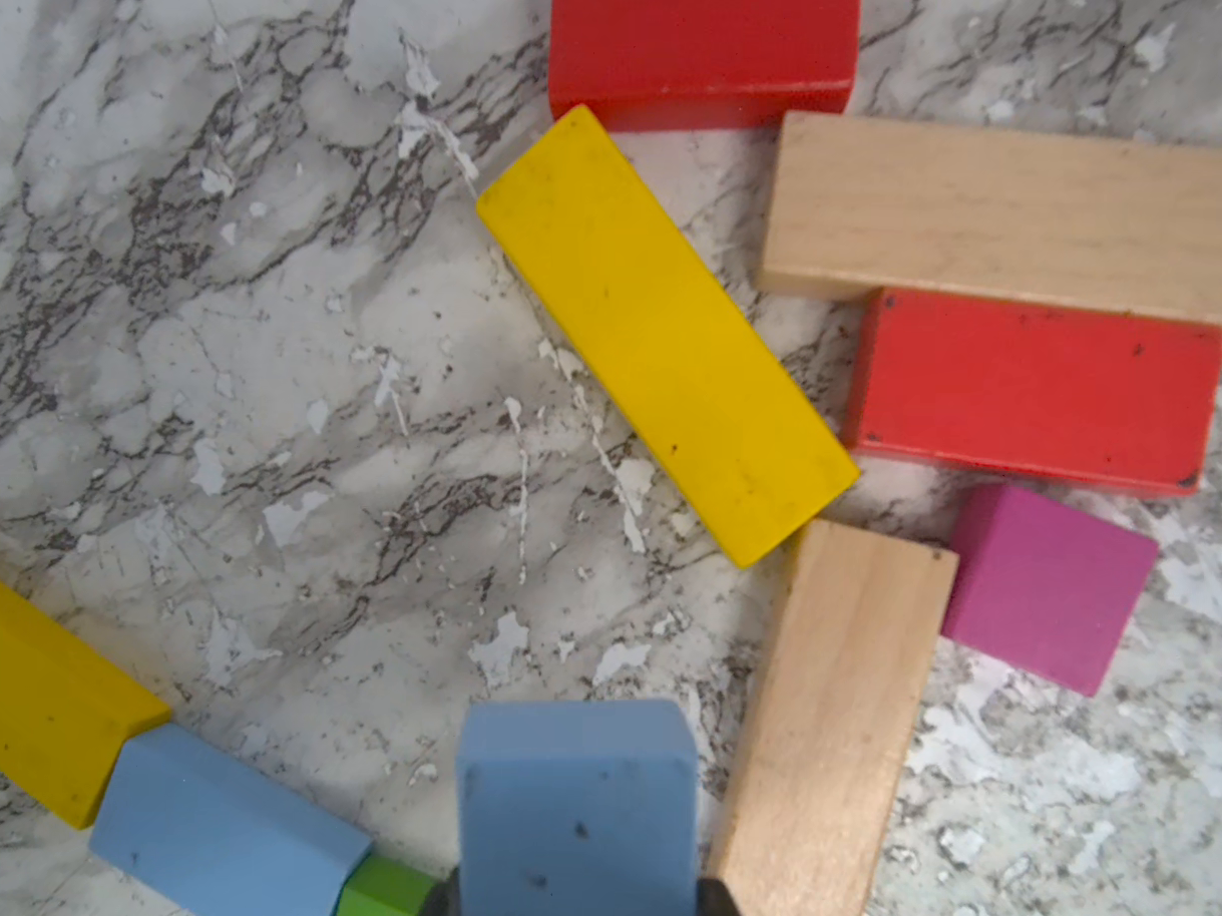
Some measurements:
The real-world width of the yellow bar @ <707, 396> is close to 29 mm.
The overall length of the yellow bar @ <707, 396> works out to 91 mm.
